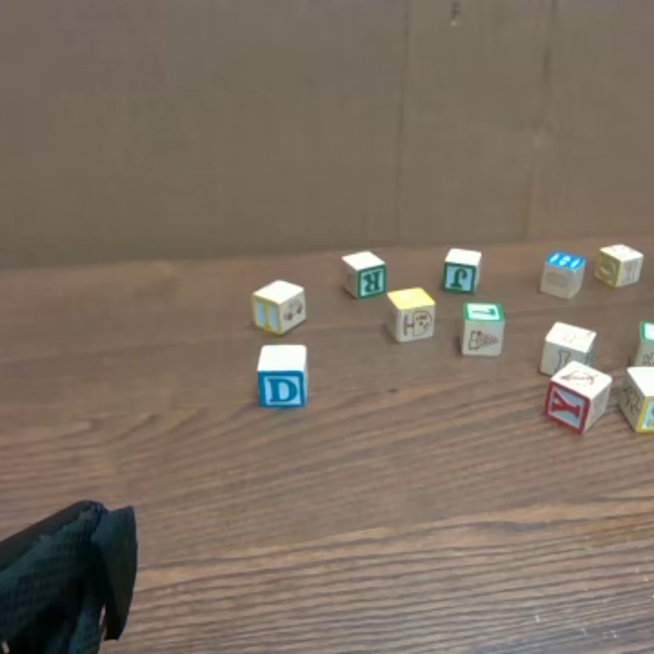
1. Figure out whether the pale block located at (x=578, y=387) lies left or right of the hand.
For the pale block located at (x=578, y=387), it's right.
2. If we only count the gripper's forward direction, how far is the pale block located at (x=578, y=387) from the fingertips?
Estimated 24.4 centimeters.
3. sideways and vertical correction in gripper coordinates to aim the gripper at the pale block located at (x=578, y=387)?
It's 10.9 centimeters to the right and 12.3 centimeters down.
